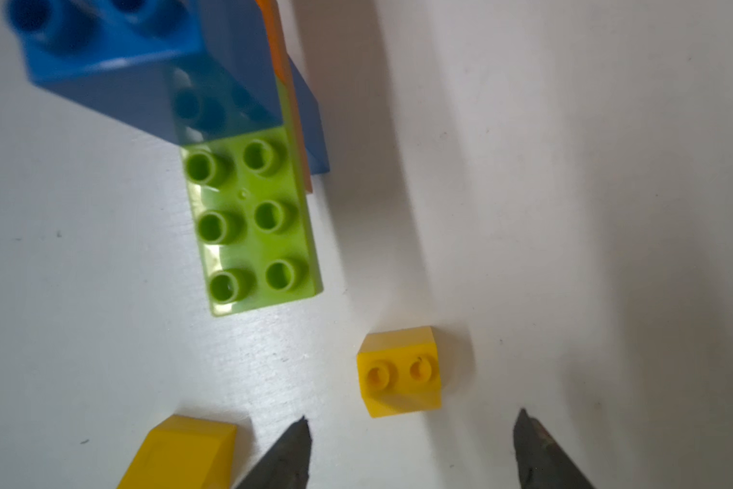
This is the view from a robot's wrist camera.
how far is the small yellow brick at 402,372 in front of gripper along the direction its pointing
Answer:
1.3 in.
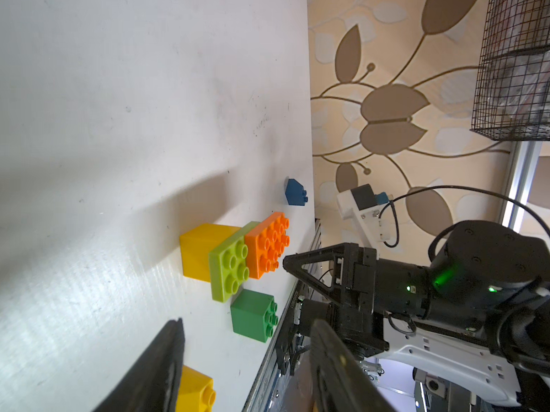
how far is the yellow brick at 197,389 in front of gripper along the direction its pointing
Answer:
1.1 in.
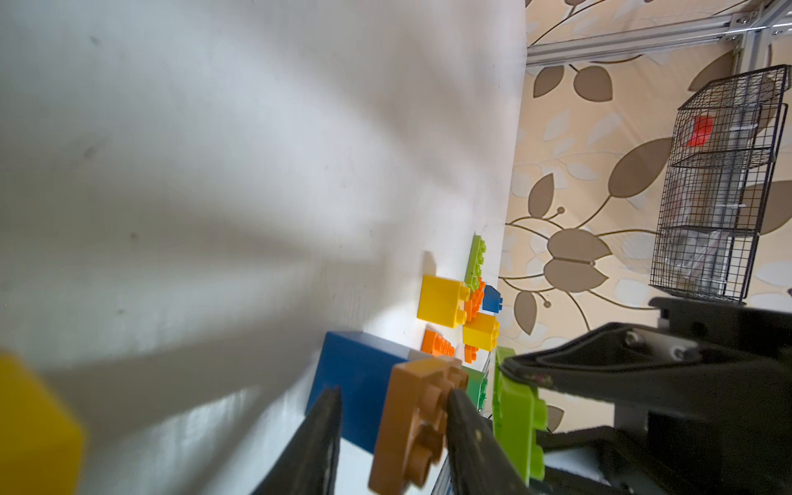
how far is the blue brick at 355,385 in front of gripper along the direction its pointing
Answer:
0.3 in.
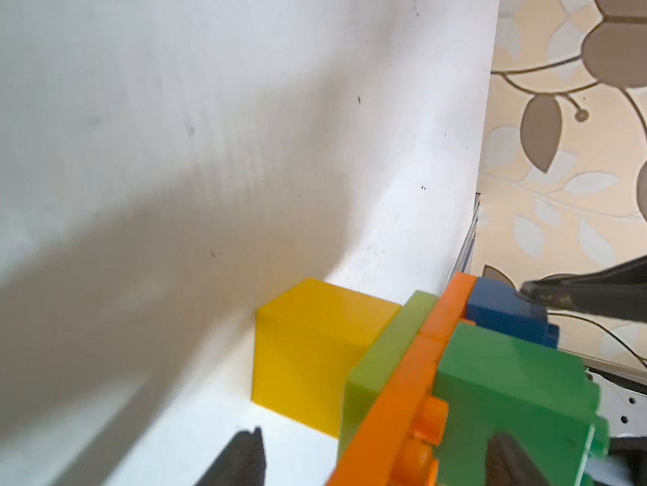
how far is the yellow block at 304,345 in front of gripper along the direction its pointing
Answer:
1.2 in.
